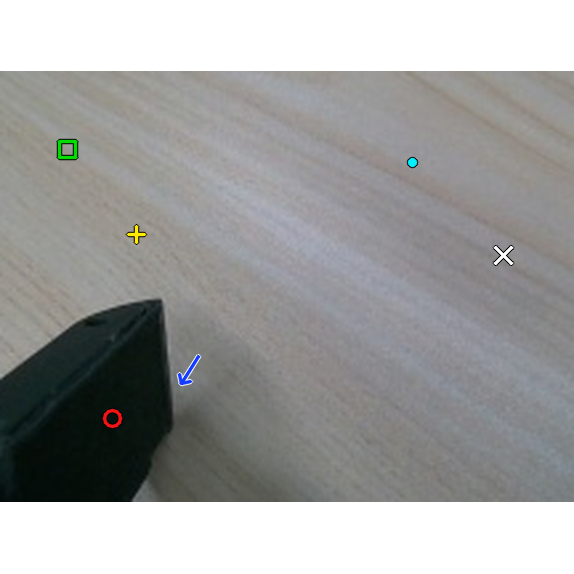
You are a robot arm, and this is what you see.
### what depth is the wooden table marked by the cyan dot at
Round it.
Approx. 12 cm.

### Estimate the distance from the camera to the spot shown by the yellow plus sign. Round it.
Approx. 12 cm.

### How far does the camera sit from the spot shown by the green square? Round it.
Approx. 13 cm.

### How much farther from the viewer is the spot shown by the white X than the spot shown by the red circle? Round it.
Approx. 4 cm.

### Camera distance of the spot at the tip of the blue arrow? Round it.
Approx. 11 cm.

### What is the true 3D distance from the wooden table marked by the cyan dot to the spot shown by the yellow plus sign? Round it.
Approx. 6 cm.

